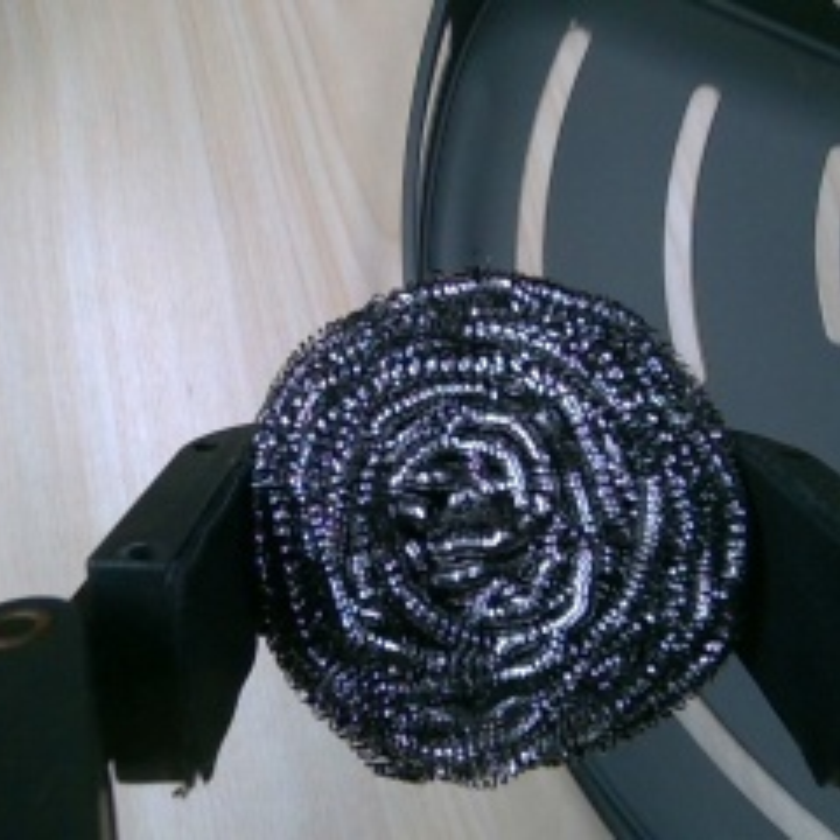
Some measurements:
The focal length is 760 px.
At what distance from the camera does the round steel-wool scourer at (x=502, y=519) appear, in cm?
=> around 6.9 cm
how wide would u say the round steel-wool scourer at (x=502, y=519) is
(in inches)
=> around 1.9 in
